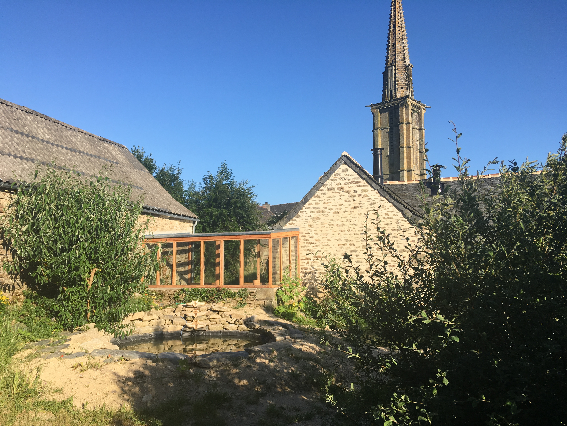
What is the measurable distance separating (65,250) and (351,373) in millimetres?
5786

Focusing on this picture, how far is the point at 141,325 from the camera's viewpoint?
29.7 feet

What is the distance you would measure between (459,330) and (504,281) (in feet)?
1.42

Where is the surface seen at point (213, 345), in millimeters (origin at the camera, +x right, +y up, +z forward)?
(-1526, -2870, 8281)

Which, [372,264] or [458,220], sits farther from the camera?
[372,264]

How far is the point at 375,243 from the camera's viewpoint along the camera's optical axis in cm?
322

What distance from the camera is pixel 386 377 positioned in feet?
10.6

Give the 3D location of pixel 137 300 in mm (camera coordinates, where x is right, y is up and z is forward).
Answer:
(-3401, -2035, 8844)

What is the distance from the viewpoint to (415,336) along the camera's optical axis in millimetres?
2846

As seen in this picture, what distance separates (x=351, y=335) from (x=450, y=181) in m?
12.4

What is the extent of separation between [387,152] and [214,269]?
2950 cm

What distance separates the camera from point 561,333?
6.75 ft

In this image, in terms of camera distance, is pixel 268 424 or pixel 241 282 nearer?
pixel 268 424

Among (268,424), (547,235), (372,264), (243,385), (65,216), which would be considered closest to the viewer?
(547,235)

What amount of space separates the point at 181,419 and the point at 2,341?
3.53 meters

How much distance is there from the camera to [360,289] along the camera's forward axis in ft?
10.6

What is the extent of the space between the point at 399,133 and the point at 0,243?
3673cm

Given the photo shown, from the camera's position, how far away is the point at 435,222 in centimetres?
275

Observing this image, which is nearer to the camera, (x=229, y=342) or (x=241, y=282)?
(x=229, y=342)

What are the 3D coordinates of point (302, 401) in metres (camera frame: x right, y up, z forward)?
(0.25, -2.46, 4.98)

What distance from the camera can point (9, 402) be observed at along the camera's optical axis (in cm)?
418

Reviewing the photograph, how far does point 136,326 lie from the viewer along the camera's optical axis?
29.4 feet

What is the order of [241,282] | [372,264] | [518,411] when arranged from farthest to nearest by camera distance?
1. [241,282]
2. [372,264]
3. [518,411]
